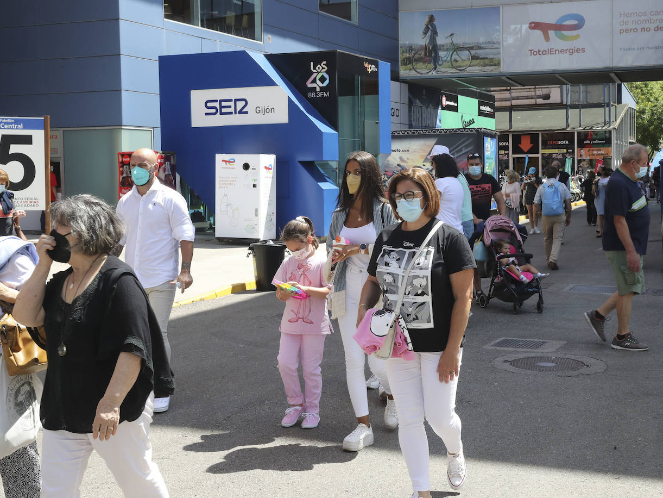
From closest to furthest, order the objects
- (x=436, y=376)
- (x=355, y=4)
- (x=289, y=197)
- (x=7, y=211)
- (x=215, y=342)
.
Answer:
(x=436, y=376) → (x=215, y=342) → (x=7, y=211) → (x=289, y=197) → (x=355, y=4)

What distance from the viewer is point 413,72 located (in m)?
33.6

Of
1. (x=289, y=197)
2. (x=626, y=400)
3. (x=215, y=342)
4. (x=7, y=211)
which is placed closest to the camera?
(x=626, y=400)

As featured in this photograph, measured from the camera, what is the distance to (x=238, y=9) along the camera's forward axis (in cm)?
2456

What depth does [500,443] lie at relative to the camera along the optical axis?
5.37m

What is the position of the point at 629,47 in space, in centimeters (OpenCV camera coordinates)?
(1174, -793, 3094)

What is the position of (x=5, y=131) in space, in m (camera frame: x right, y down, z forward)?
(-4.15, -1.50, 9.90)

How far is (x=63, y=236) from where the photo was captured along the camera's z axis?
128 inches

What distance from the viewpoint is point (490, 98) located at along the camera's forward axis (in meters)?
41.1

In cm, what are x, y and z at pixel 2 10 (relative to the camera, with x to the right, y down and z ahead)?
(-919, -666, 2174)

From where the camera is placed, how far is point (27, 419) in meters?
3.66

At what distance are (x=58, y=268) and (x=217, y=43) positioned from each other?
39.0ft

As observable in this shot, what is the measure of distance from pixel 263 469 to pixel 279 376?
2284mm

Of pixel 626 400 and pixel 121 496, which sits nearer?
pixel 121 496

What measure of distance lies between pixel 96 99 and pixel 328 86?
6.29 metres

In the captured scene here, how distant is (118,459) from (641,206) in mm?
5899

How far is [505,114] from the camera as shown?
181 ft

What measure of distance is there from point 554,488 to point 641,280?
3.63 m

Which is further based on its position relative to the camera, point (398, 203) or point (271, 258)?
point (271, 258)

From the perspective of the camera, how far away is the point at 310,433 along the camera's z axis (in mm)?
5631

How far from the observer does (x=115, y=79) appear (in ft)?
67.2

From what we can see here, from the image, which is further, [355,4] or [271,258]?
[355,4]

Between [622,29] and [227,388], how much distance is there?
2881 centimetres
